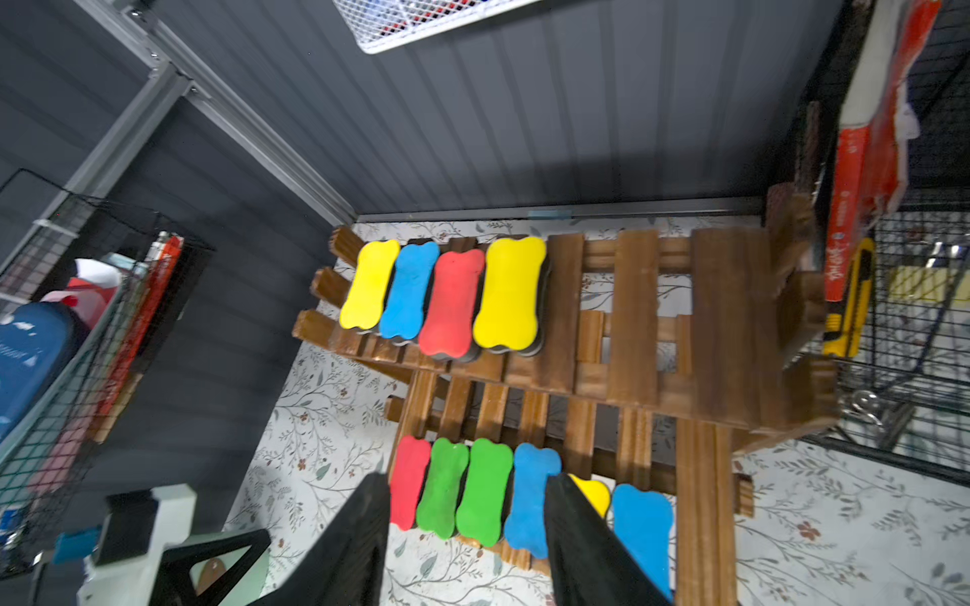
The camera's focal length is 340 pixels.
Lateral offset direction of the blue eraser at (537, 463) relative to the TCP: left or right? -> right
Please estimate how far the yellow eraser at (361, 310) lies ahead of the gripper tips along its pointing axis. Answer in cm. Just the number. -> 16.5
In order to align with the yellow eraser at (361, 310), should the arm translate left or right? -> left
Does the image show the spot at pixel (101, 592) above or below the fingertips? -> below
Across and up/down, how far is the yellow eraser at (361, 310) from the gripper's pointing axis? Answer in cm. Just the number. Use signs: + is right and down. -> (-8.4, 3.7)
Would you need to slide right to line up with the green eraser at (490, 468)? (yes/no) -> yes
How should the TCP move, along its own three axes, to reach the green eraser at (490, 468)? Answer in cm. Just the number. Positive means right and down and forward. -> (1.6, 16.6, 13.8)
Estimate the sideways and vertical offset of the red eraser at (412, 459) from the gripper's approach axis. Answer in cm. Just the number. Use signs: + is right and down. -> (-5.6, 18.7)
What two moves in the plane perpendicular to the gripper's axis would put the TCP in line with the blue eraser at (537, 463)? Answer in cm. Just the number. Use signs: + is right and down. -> (5.4, 15.1)
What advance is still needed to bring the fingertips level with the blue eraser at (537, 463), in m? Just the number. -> 0.131
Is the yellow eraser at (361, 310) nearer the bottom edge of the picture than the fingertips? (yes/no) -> no
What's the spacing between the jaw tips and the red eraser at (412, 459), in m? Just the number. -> 0.254
